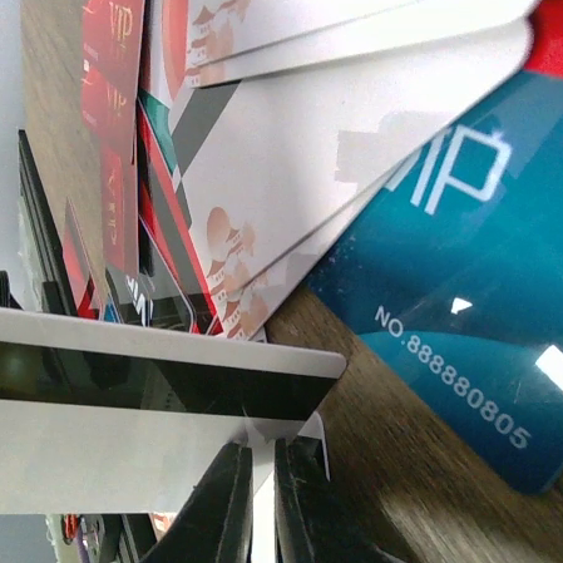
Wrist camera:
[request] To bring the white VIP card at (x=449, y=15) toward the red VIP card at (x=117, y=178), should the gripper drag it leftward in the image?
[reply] Yes.
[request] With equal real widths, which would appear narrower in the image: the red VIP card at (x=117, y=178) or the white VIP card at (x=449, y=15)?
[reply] The red VIP card.
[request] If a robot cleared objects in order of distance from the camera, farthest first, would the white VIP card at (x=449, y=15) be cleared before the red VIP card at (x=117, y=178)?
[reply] No.
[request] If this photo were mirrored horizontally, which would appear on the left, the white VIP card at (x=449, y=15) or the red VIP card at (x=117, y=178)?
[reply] The white VIP card.
